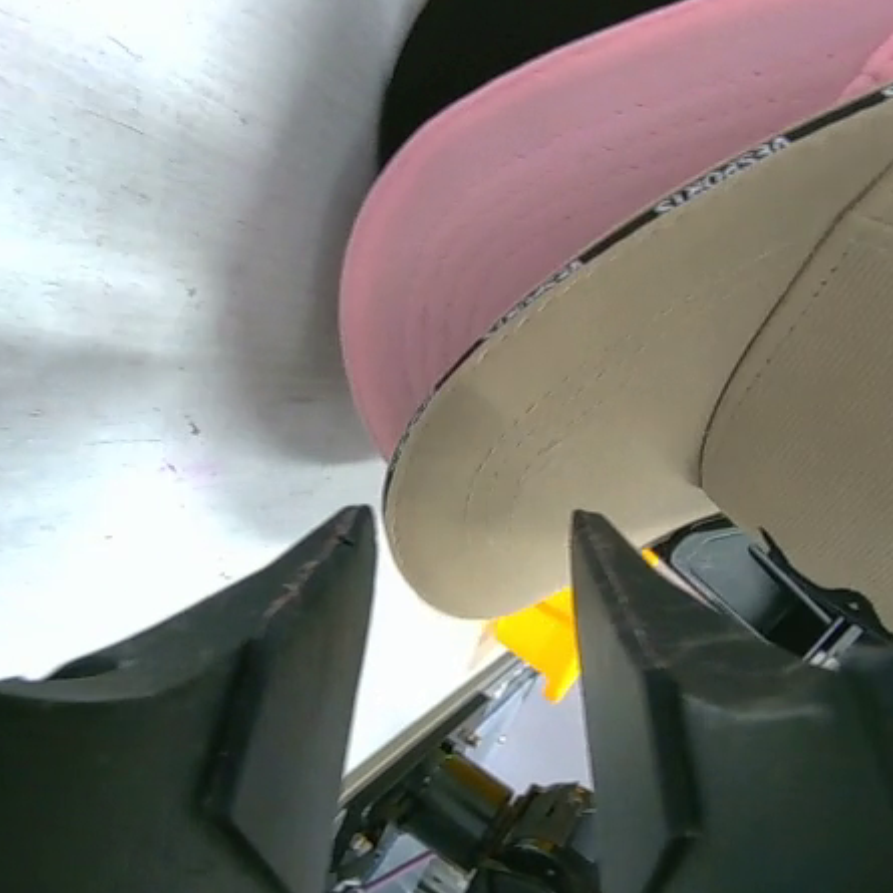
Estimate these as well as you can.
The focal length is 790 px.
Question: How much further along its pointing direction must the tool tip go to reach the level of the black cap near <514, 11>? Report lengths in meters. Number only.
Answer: 0.095

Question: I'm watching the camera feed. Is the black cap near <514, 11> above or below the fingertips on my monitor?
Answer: above

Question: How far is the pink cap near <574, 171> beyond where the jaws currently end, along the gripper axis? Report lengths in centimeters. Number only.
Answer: 4.7

